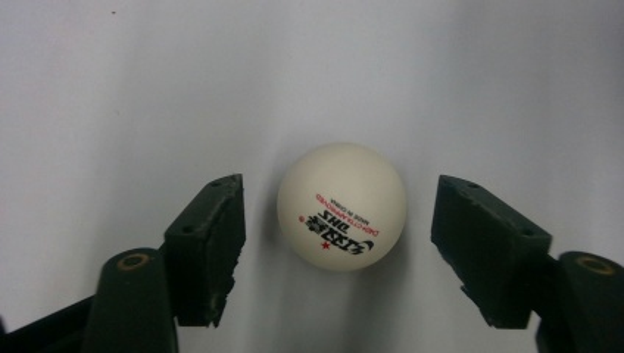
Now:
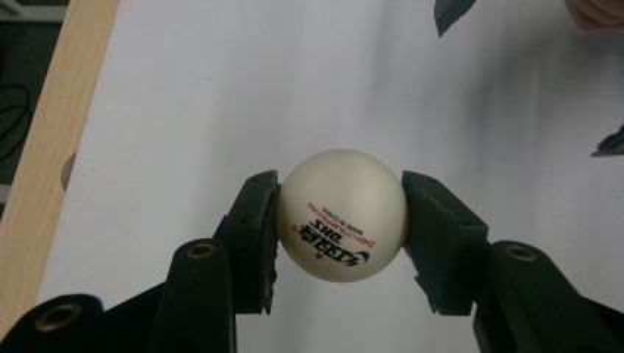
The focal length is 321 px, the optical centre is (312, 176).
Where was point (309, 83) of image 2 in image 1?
[325, 37]
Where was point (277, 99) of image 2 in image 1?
[257, 65]
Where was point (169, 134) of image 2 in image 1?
[13, 127]
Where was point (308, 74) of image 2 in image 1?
[322, 20]
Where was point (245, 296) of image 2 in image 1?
on the gripper
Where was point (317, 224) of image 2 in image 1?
moved
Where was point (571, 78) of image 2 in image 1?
out of view
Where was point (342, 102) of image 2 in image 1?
[393, 79]
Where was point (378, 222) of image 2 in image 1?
moved
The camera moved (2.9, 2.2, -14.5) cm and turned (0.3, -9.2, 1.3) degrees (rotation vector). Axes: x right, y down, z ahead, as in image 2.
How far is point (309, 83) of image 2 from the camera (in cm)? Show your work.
Match in image 1: (325, 37)
Lens distortion: small
Corrected for the turn = (325, 37) rotated by (-0.3, 9.2, -1.3) degrees = (374, 36)
Shift in x = 374 - 309 = 65 px
Pixels from centre = 374 - 312 = 62 px
Depth = (focal length * move right - pixels from centre * move ahead) / shift = (321 * 2.9 - 62 * (-14.5)) / 65 = (930.9 - (-899)) / 65 = 1829.9 / 65 = 28.2 cm
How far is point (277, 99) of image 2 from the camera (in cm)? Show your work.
Match in image 1: (257, 65)
Lens distortion: small
Corrected for the turn = (257, 65) rotated by (-0.3, 9.2, -1.3) degrees = (307, 69)
Shift in x = 307 - 277 = 30 px
Pixels from centre = 307 - 312 = -5 px
Depth = (focal length * move right - pixels from centre * move ahead) / shift = (321 * 2.9 - (-5) * (-14.5)) / 30 = (930.9 - 72.5) / 30 = 858.4 / 30 = 28.6 cm
